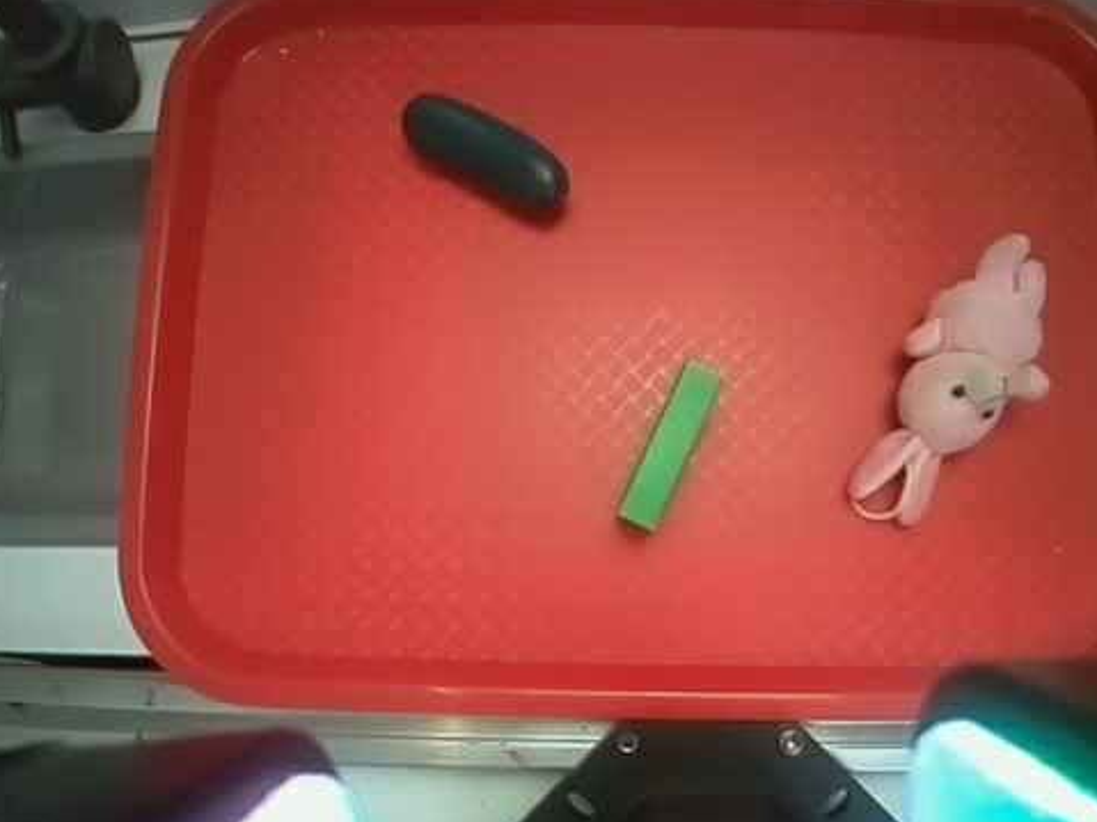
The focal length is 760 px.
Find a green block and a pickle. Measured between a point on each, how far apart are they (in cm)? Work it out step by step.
Green block: pixel (667, 443), depth ≈ 27.4 cm
Pickle: pixel (488, 152), depth ≈ 28.5 cm
Offset across the image ≈ 13.2 cm
Depth offset = 28.5 - 27.4 = 1.1 cm
Total distance = √(offset across the image² + depth offset²) = √(13.2² + 1.1²) = 13.2 cm
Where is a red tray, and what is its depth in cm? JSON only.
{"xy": [408, 573], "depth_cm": 29.2}
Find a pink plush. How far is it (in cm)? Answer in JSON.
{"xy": [960, 378], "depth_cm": 27.8}
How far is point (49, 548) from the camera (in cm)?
29.6
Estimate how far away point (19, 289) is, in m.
0.305
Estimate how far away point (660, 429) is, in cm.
27.5
